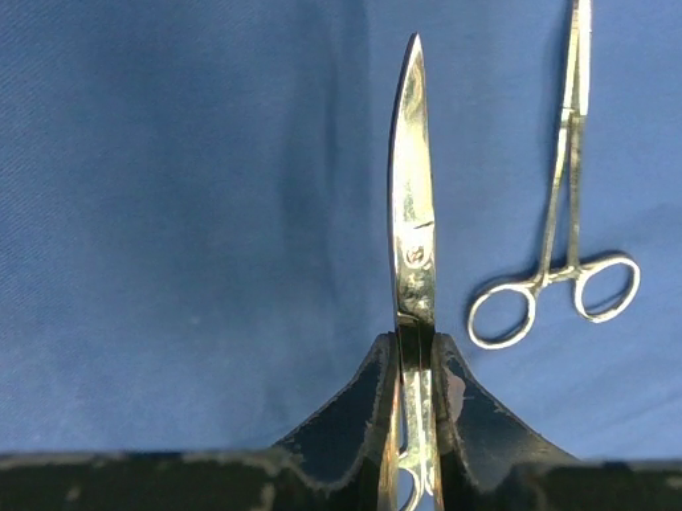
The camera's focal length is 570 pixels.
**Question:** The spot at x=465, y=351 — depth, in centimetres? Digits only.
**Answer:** 19.1

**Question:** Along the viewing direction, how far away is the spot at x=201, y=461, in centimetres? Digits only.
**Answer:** 3.5

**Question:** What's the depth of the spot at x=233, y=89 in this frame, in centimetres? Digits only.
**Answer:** 12.7

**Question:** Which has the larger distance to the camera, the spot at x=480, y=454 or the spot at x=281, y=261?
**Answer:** spot at x=281, y=261

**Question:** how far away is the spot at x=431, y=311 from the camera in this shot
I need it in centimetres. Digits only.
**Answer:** 13.0

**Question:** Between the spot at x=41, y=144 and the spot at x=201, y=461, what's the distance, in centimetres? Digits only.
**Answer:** 11.0

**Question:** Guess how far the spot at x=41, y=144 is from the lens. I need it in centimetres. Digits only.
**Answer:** 12.5

